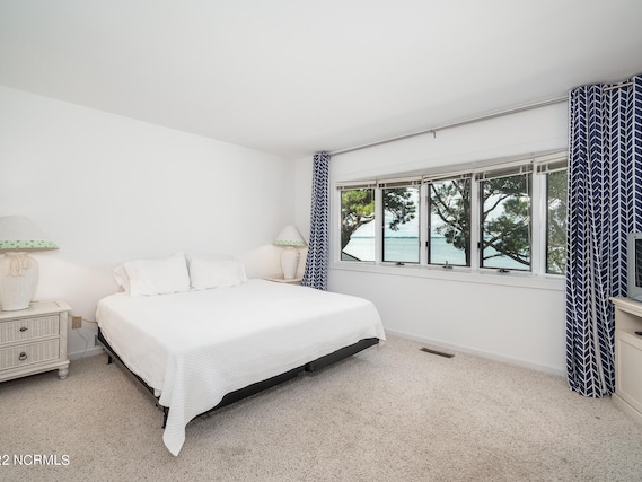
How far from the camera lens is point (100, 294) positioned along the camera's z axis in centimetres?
324

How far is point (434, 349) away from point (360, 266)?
1360 mm

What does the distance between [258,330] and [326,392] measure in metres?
0.78

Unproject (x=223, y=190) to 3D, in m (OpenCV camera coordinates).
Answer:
(-1.26, -0.66, 4.20)

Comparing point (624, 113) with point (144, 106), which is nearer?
point (624, 113)

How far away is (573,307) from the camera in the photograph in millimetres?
2482

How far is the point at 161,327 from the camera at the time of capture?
2.12 m

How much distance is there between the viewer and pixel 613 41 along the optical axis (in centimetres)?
193

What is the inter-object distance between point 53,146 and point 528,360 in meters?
4.76

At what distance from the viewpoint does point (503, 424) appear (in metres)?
2.00

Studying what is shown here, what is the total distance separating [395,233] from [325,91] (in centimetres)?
201

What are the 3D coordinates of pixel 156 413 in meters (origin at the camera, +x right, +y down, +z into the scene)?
(-1.09, 1.15, 2.15)

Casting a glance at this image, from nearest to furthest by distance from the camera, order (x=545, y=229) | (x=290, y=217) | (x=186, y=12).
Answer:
(x=186, y=12)
(x=545, y=229)
(x=290, y=217)

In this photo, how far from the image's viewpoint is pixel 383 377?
8.81ft

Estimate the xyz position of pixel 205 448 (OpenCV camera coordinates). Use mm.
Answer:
(-643, 1163, 1803)

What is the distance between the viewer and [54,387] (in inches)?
98.6

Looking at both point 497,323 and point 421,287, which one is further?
point 421,287

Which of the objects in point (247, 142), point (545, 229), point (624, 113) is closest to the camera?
point (624, 113)

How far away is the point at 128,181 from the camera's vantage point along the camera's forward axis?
3409 mm

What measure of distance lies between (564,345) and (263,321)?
8.40ft

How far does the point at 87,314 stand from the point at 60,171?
1.38 metres

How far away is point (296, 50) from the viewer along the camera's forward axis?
211cm
